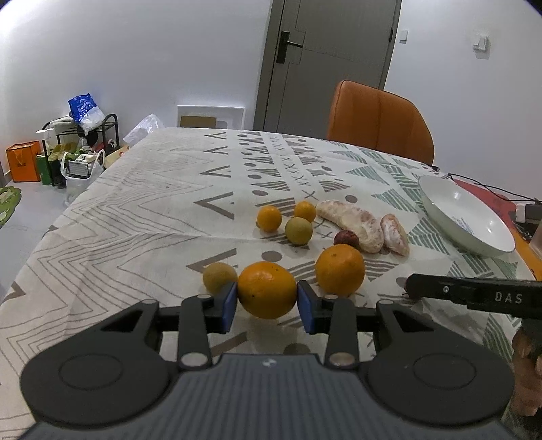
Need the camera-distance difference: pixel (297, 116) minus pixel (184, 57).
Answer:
336mm.
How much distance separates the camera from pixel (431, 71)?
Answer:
1015mm.
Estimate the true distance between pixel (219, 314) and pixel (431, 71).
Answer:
1612mm.
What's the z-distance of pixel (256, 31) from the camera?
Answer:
1249mm.
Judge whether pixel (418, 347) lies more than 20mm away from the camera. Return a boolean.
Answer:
True
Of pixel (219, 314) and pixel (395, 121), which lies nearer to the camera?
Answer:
Pixel (219, 314).
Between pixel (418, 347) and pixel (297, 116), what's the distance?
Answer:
1768mm.
